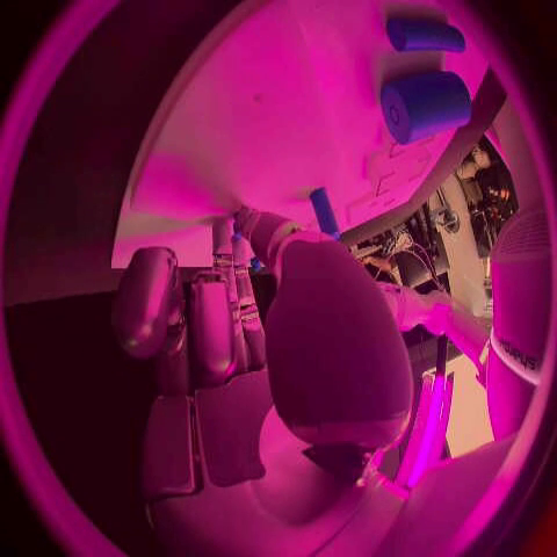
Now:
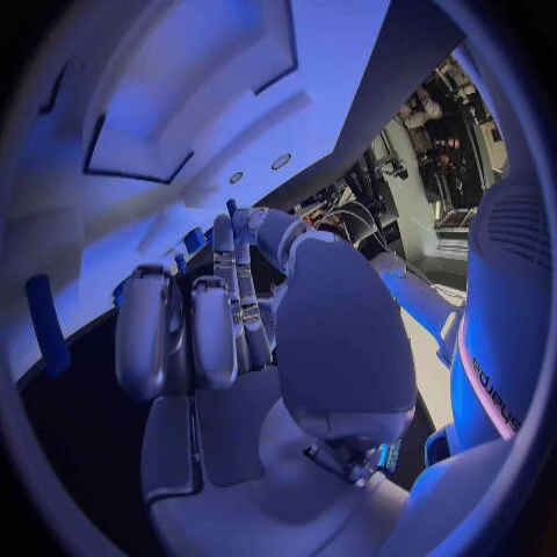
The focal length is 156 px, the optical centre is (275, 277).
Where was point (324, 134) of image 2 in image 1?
[408, 190]
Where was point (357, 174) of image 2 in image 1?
[417, 221]
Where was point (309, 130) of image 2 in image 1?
[404, 188]
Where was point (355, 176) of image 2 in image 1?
[415, 223]
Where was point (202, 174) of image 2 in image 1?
[365, 197]
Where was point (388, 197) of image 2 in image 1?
[440, 246]
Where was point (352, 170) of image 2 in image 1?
[412, 217]
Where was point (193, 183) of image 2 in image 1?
[360, 200]
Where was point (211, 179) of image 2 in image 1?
[367, 201]
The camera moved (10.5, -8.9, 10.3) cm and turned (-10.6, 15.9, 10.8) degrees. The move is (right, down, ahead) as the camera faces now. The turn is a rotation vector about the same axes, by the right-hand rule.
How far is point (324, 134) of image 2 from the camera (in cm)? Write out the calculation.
Match in image 1: (408, 190)
Lens distortion: too large to triangulate
Estimated depth ≈ 14.1 cm
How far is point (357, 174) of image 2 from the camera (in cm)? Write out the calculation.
Match in image 1: (417, 221)
Lens distortion: too large to triangulate
Estimated depth ≈ 48.8 cm
